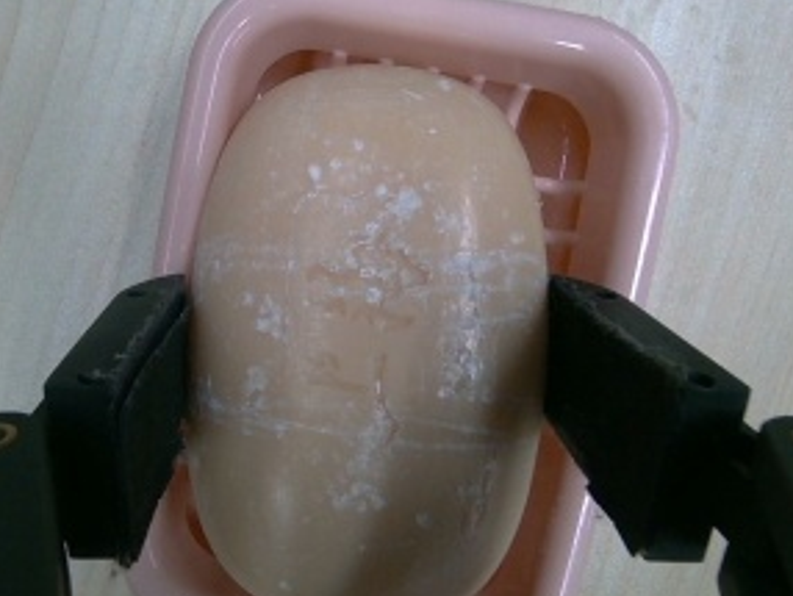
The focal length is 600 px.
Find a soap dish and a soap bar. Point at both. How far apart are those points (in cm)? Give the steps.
Soap dish: at (572, 81), depth ≈ 10.9 cm
Soap bar: at (370, 264), depth ≈ 7.9 cm
Gap in the image plane ≈ 5.3 cm
Depth gap = 10.9 − 7.9 = 3.0 cm
Total distance = √(gap in the image plane² + depth gap²) = √(5.3² + 3.0²) = 6.1 cm
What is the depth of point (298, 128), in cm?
8.4
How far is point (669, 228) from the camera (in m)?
0.134
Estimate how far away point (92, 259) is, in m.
0.137
